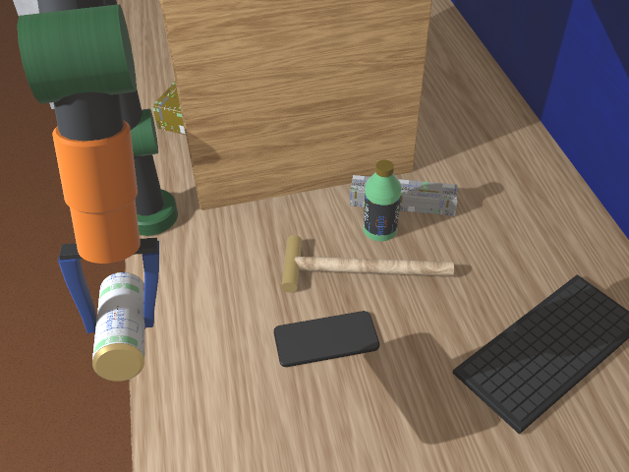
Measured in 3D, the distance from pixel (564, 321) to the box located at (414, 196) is 347 millimetres.
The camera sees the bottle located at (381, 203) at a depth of 1175 millimetres.
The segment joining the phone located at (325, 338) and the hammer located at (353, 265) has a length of 150 millimetres.
